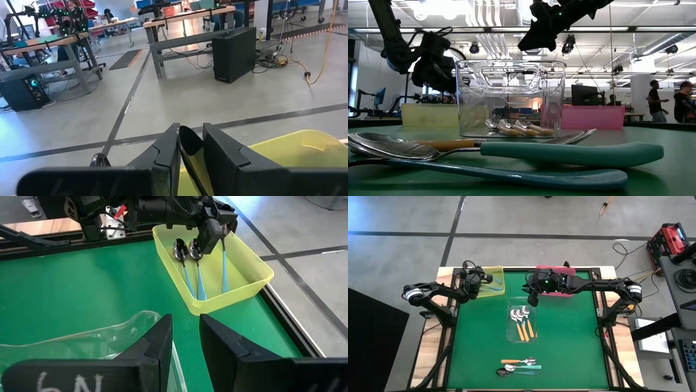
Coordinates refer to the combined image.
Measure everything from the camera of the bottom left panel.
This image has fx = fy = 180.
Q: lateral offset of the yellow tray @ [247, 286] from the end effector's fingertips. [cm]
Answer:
It's 13.3 centimetres right.
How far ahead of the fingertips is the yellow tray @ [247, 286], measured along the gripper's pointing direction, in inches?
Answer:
The yellow tray @ [247, 286]: 9.1 inches.
